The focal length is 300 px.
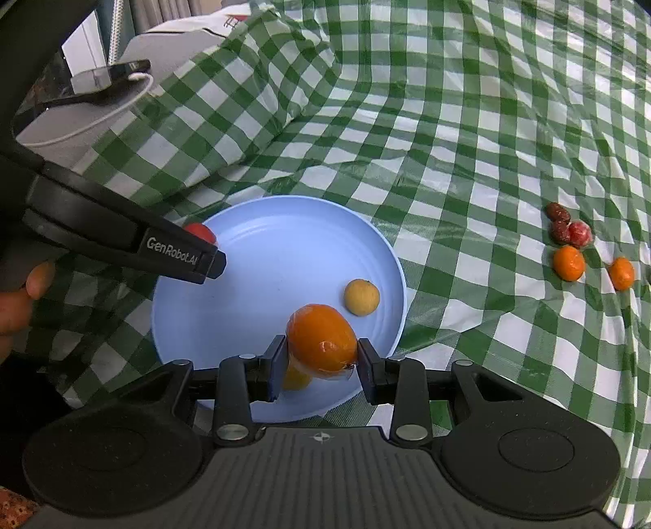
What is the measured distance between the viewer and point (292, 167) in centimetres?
34.5

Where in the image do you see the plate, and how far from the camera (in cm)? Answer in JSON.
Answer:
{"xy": [244, 228], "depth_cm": 27.5}

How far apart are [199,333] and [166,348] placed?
0.032 metres

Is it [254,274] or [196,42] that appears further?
[196,42]

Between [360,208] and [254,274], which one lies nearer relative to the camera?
[254,274]

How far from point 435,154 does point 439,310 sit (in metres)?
0.222

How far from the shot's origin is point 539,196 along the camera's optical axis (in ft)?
0.994

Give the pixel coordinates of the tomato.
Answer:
[200, 233]

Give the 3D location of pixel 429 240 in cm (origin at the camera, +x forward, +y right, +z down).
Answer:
(27.4, 10.0, -3.0)

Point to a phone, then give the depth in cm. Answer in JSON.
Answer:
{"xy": [110, 75], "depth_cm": 21.3}

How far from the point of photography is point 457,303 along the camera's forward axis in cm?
23.4

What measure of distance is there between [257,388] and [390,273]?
0.539ft

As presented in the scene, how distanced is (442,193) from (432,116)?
0.584 feet

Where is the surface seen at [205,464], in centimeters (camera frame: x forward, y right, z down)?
(4.7, -2.3, 3.6)

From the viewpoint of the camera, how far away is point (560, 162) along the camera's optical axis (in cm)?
31.6

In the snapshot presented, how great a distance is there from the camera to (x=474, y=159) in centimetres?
34.4

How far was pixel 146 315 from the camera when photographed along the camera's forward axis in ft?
0.769

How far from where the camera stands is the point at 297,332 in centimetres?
13.5

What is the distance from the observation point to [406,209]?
29.8 centimetres

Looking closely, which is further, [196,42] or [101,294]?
[196,42]
